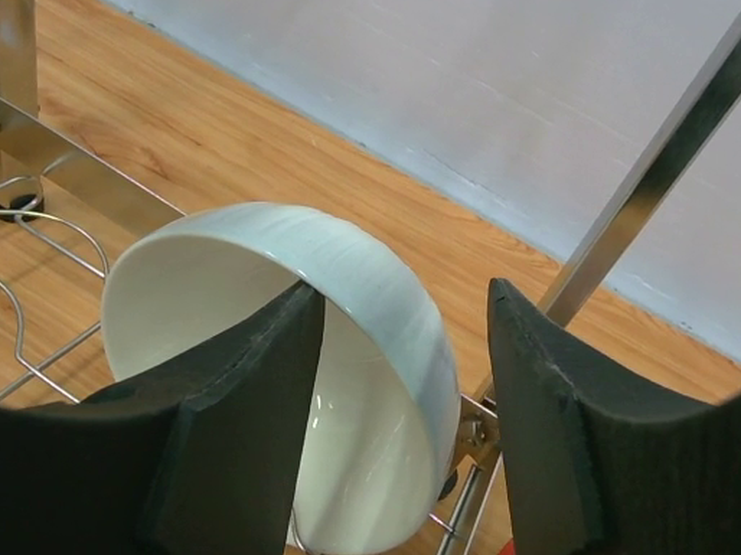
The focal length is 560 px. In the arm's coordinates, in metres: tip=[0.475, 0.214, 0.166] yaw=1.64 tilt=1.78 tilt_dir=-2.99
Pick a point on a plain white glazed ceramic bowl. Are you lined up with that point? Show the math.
Plain white glazed ceramic bowl: pixel (379, 440)
Going straight down, the gripper lands at: (396, 304)
Gap right in the image ≈ 0.015 m, ignoring height (the point only appears left of the landing spot because of the viewpoint)
Gap up in the image ≈ -0.005 m
Image right, in the arm's axes = (cos(yaw), sin(yaw)) = (cos(1.64), sin(1.64)) = (-0.069, 0.998)
Image up, in the arm's axes = (-sin(yaw), cos(yaw)) = (-0.998, -0.069)
Move = gap right × image right + gap up × image up = 0.015 × (-0.069, 0.998) + (-0.005) × (-0.998, -0.069) = (0.004, 0.015) m
New position = tip + move = (0.475, 0.214) + (0.004, 0.015) = (0.479, 0.229) m
Distance to move = √(0.004² + 0.015²) = 0.016 m
Lined up (within 0.02 m)? 0.016 < 0.02, so yes
